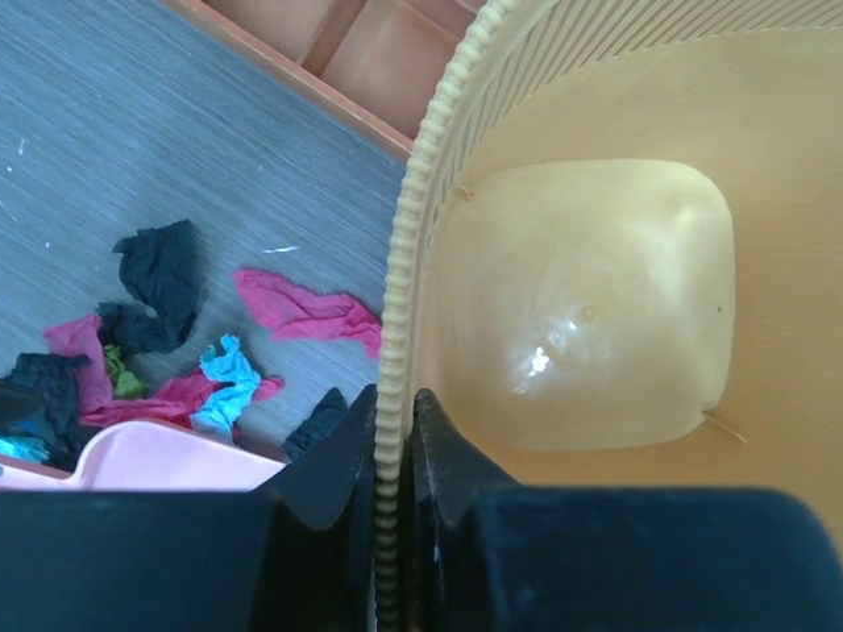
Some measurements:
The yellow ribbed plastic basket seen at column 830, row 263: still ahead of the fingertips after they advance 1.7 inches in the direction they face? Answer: Yes.
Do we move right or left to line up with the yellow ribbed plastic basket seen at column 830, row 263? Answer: Right.
